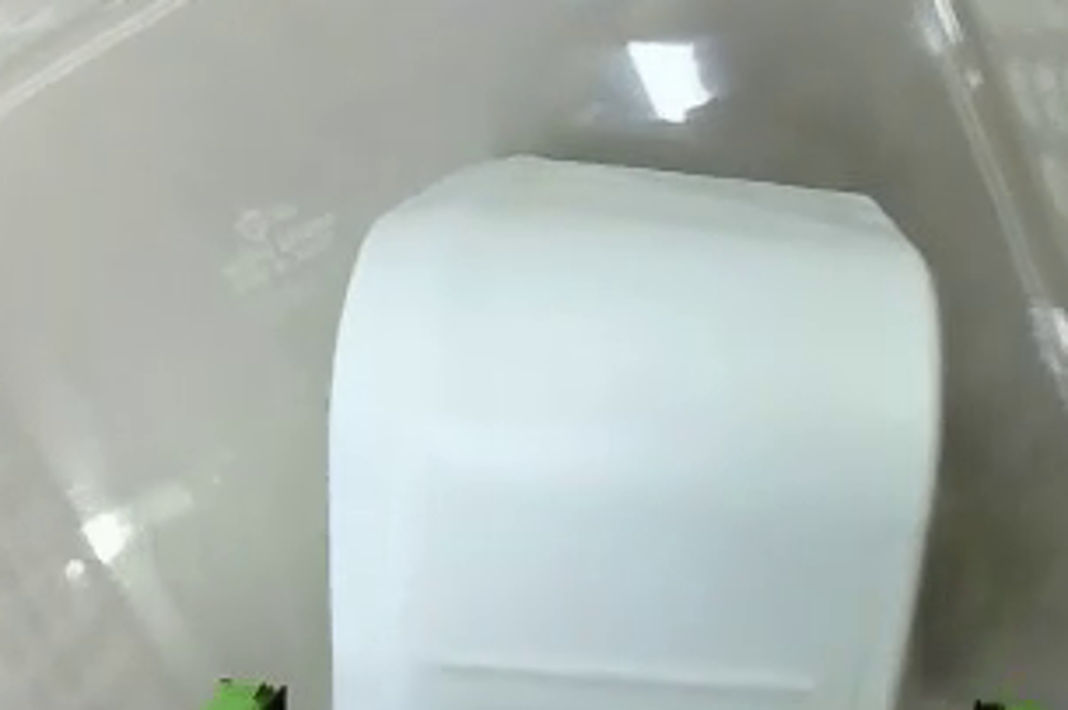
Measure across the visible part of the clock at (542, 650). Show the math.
Real size ≈ 4.4 cm
Edge pixels: (334, 650), (905, 650)
Size in pixels = 905 − 334 = 571 px
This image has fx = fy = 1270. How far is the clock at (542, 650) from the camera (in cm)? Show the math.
Distance from the camera = focal length × real size / size in pixels = 1270 × 4.4 / 571 = 9.8 cm
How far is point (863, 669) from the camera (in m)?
0.09
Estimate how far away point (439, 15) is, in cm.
15.9
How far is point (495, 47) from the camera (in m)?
0.16
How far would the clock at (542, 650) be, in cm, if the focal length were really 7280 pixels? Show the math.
Distance from the camera = focal length × real size / size in pixels = 7280 × 4.4 / 571 = 56.1 cm
